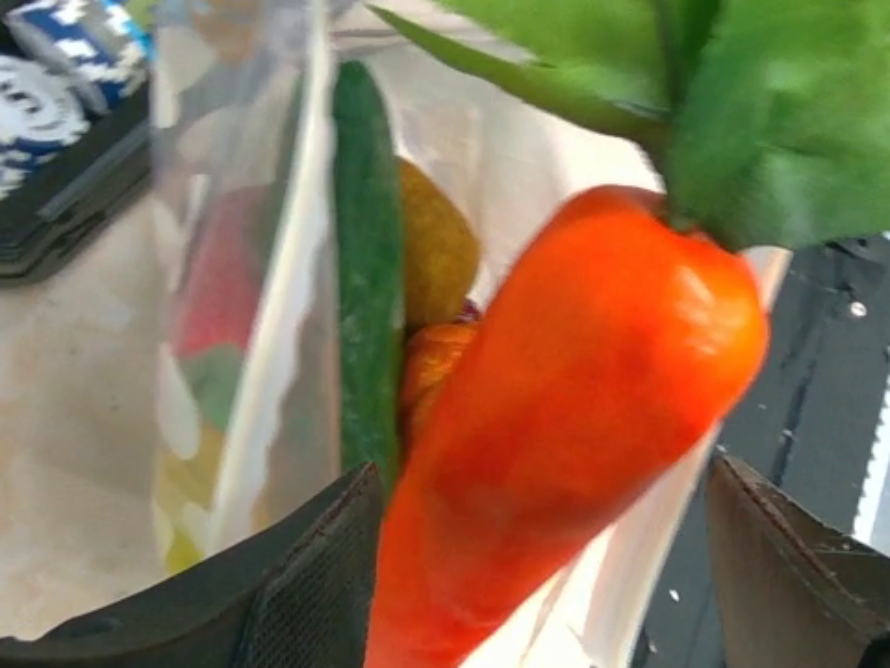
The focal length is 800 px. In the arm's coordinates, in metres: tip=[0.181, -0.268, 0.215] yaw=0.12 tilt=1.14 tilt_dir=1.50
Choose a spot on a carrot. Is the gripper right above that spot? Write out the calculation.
Carrot: at (614, 353)
Going straight down, the gripper lands at: (549, 477)
Gap right in the image: about -0.007 m (as if seen from straight overhead; perspective puts the point's pixel right of the landing spot)
Gap up in the image: about 0.013 m
Image right, in the arm's axes = (cos(yaw), sin(yaw)) = (cos(0.12), sin(0.12)) = (0.993, 0.120)
Image up, in the arm's axes = (-sin(yaw), cos(yaw)) = (-0.120, 0.993)
Move = gap right * image right + gap up * image up = -0.007 * (0.993, 0.120) + 0.013 * (-0.120, 0.993) = (-0.009, 0.012) m
New position = tip + move = (0.181, -0.268) + (-0.009, 0.012) = (0.172, -0.256) m
Distance to move = sqrt((-0.009)^2 + 0.012^2) = 0.015 m
Lined up (within 0.02 m)? 0.015 < 0.02, so yes
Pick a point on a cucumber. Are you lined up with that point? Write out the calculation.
Cucumber: at (369, 206)
Going straight down, the gripper lands at: (549, 477)
Gap right in the image: about -0.023 m
Gap up in the image: about 0.085 m
Image right, in the arm's axes = (cos(yaw), sin(yaw)) = (cos(0.12), sin(0.12)) = (0.993, 0.120)
Image up, in the arm's axes = (-sin(yaw), cos(yaw)) = (-0.120, 0.993)
Move = gap right * image right + gap up * image up = -0.023 * (0.993, 0.120) + 0.085 * (-0.120, 0.993) = (-0.033, 0.082) m
New position = tip + move = (0.181, -0.268) + (-0.033, 0.082) = (0.148, -0.186) m
Distance to move = sqrt((-0.033)^2 + 0.082^2) = 0.088 m
Lined up (within 0.02 m)? 0.088 >= 0.02, so no
